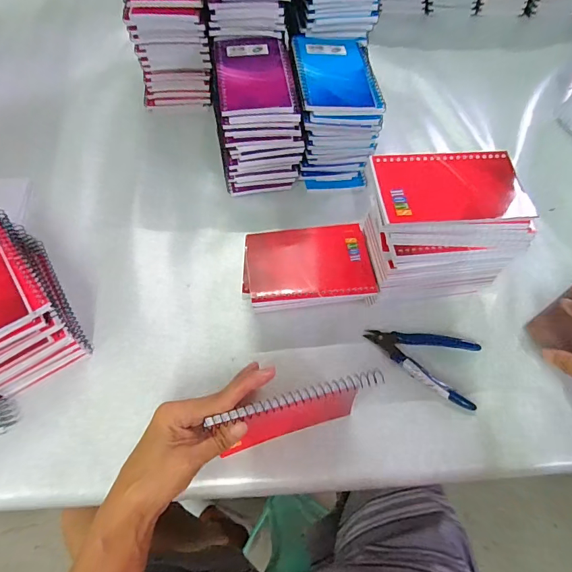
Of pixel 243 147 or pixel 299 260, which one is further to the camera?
pixel 243 147

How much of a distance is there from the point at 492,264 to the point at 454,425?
0.168 m

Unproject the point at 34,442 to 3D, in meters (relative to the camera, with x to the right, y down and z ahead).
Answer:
(-0.232, 0.144, 0.362)

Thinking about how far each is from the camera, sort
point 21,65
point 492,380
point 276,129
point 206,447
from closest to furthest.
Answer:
point 206,447, point 492,380, point 276,129, point 21,65

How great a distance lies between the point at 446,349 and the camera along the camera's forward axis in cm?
42.7

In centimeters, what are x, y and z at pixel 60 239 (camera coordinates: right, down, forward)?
(-26.9, -5.6, 47.0)

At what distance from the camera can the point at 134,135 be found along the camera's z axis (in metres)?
0.573

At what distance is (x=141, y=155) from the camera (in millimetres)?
555

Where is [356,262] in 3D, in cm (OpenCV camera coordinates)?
(7.6, -2.5, 42.4)

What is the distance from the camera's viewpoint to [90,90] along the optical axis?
0.617m

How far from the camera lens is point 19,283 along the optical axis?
34.2 cm

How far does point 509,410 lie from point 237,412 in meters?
0.280

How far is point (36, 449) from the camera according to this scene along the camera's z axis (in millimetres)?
360

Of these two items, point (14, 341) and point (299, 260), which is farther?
point (299, 260)

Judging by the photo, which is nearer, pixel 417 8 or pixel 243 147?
pixel 243 147

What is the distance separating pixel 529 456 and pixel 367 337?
0.617ft

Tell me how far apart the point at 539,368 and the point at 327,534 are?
348 mm

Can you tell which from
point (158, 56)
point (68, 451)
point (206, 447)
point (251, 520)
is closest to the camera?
point (206, 447)

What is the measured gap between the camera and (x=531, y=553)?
102.4 cm

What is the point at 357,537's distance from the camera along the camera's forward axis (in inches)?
19.27

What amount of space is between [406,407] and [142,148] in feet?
1.595

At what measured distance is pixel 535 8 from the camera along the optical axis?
2.448 ft

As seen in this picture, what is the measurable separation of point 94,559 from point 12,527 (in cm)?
119.4
